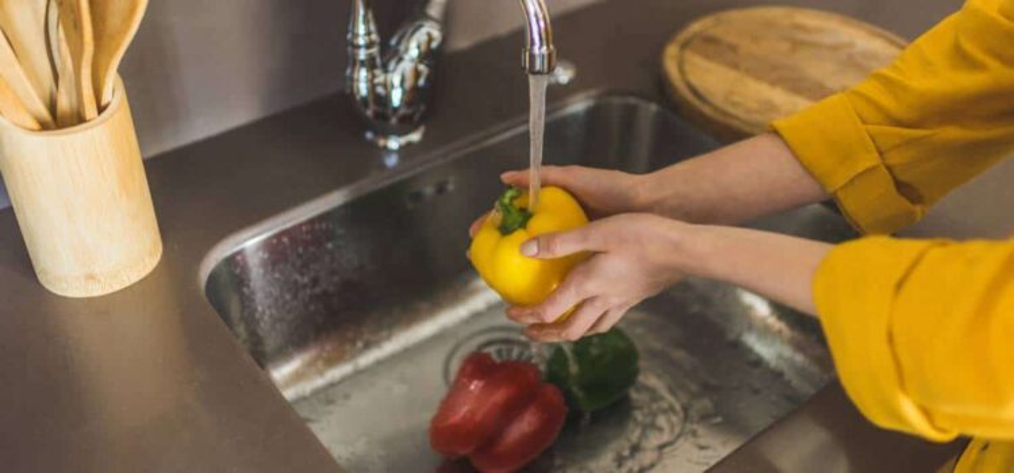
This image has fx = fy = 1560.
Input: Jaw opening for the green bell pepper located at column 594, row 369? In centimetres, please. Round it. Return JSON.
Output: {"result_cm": 7}
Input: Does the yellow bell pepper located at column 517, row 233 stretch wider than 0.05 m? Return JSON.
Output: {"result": true}
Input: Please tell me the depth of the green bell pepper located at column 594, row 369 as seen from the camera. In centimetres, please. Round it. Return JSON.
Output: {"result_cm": 127}
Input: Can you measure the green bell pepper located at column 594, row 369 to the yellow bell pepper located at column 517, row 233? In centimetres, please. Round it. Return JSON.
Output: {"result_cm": 21}
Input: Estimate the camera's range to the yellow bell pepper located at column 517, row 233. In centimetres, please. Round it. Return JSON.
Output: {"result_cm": 110}
